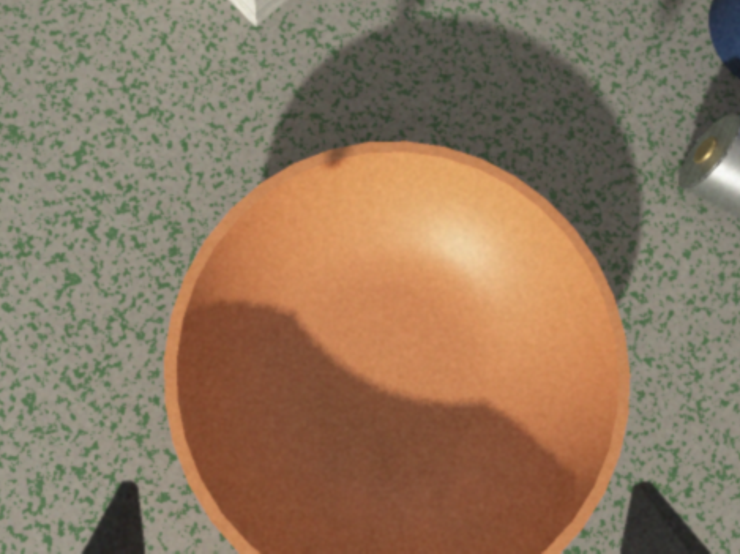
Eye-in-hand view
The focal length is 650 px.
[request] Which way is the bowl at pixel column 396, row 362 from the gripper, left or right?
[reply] The lateral correction needed for the bowl is to the right.
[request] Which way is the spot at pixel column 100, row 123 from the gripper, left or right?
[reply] The lateral correction needed for the spot at pixel column 100, row 123 is to the left.
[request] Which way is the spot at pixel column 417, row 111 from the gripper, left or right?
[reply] The lateral correction needed for the spot at pixel column 417, row 111 is to the right.
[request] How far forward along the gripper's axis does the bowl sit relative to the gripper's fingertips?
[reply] Depth-wise, along the approach, the bowl lies in front of the fingers by 85 mm.
